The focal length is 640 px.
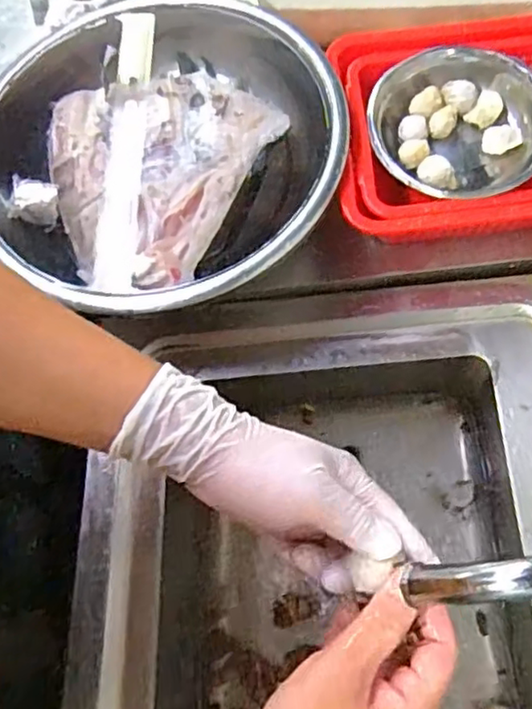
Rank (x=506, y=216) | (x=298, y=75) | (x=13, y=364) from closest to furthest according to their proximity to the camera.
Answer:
(x=13, y=364)
(x=506, y=216)
(x=298, y=75)

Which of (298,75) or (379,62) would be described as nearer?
(379,62)

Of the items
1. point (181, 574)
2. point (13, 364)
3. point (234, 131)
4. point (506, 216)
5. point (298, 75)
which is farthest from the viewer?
point (181, 574)

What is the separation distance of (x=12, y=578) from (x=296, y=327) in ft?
1.020

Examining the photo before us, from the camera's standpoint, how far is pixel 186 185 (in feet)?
2.047

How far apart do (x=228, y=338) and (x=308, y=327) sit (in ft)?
0.260

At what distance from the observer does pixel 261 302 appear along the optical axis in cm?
66.6

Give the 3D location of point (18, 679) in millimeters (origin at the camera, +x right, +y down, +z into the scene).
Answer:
(-182, 240, 588)

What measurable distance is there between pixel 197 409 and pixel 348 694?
169 mm

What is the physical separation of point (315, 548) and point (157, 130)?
0.431m

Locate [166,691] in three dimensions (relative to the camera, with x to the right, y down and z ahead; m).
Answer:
(-0.087, 0.317, 0.722)

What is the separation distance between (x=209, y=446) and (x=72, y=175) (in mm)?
346

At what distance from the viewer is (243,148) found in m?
0.592

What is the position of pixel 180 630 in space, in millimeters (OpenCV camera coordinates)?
(-79, 272, 743)

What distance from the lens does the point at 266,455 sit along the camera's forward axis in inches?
15.59

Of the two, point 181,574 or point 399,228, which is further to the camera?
point 181,574

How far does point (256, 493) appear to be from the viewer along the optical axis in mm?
402

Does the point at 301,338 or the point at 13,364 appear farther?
the point at 301,338

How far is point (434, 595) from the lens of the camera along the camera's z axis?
327 mm

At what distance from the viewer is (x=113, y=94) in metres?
0.641

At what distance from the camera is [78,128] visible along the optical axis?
0.621 metres

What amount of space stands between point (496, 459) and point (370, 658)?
40.8cm

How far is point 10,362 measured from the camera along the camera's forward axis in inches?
15.26
